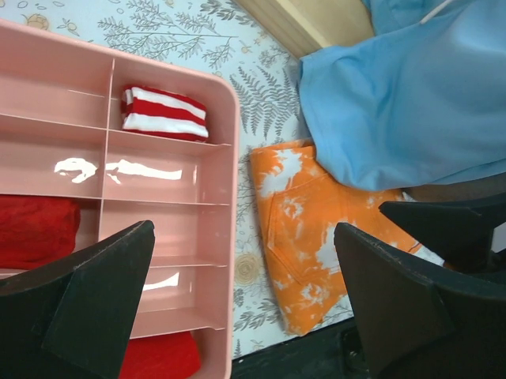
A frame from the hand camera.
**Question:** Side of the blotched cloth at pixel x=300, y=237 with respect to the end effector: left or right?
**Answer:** Pretty sure it's right.

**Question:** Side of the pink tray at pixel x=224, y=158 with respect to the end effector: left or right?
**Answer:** Pretty sure it's left.

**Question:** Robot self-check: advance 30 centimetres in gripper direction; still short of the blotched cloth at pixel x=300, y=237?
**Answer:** no

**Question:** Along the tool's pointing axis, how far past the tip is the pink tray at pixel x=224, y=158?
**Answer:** The pink tray at pixel x=224, y=158: 0.148 metres.

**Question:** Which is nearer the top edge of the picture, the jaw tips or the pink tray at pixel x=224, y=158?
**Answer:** The pink tray at pixel x=224, y=158 is nearer the top of the picture than the jaw tips.

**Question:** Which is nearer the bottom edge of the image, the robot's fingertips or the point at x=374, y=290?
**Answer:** The point at x=374, y=290 is closer to the bottom edge than the robot's fingertips.

